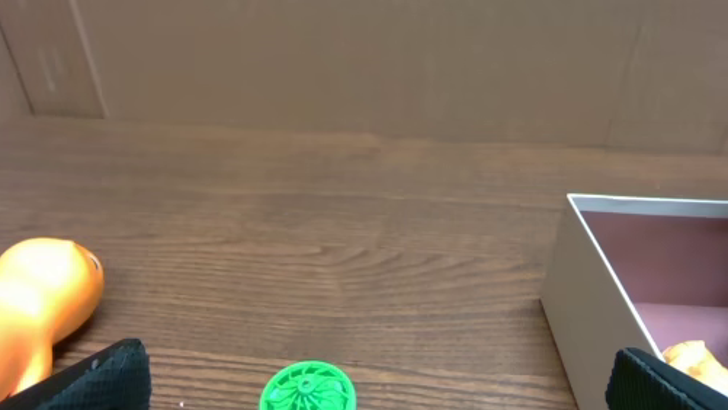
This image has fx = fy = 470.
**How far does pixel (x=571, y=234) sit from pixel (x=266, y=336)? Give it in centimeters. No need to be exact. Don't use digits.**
Twenty-one centimetres.

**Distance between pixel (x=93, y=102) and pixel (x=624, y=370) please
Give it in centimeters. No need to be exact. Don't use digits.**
Seventy centimetres.

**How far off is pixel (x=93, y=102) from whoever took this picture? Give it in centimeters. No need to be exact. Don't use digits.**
Sixty-three centimetres.

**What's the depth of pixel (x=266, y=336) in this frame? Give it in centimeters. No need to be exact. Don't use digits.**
Thirty-two centimetres.

